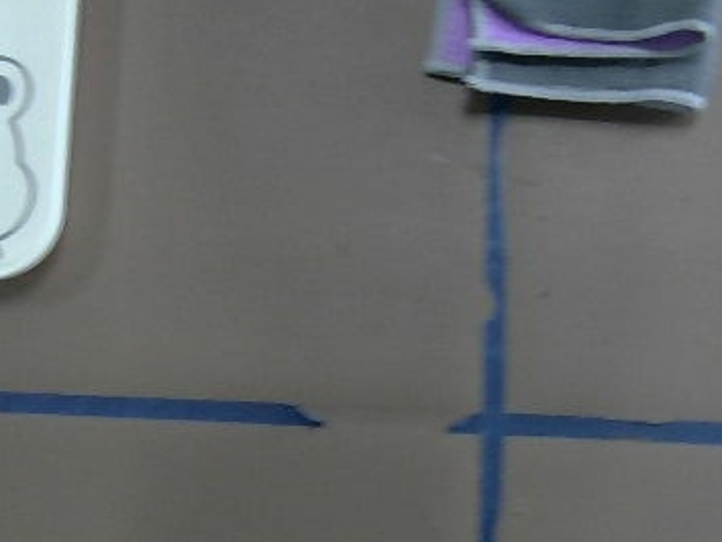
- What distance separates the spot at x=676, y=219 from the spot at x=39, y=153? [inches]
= 11.5
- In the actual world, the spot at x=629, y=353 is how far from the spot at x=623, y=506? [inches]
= 2.6
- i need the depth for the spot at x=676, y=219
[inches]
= 16.2
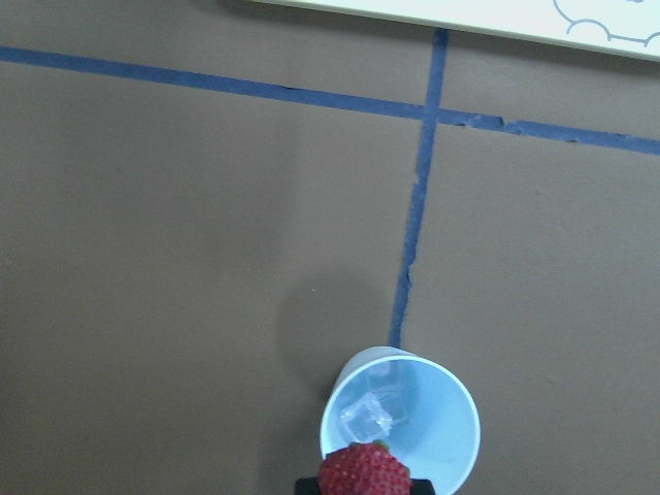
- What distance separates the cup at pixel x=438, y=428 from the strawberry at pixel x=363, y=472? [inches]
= 5.6
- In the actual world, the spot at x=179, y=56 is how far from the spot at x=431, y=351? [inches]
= 10.1
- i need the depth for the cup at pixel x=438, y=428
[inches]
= 10.6
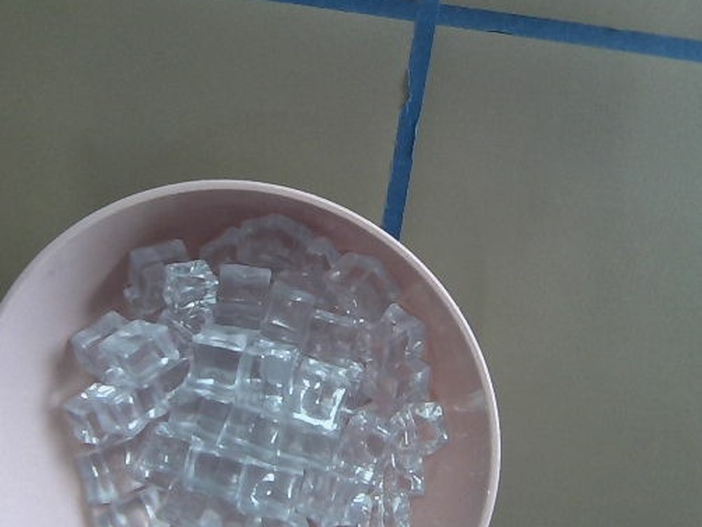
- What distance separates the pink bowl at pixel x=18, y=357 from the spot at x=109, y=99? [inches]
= 5.6
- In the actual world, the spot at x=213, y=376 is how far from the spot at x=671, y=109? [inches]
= 10.0
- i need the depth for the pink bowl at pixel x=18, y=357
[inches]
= 10.3
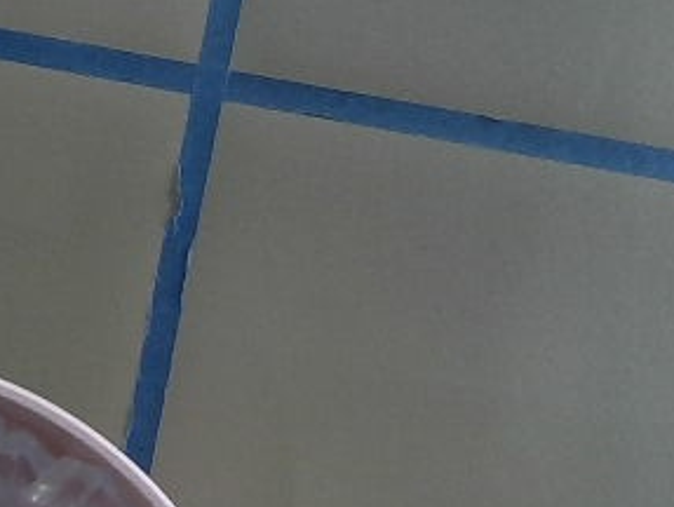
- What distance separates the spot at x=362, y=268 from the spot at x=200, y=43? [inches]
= 3.5
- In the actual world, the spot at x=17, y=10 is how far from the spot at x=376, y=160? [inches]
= 4.9
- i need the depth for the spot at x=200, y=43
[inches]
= 13.8
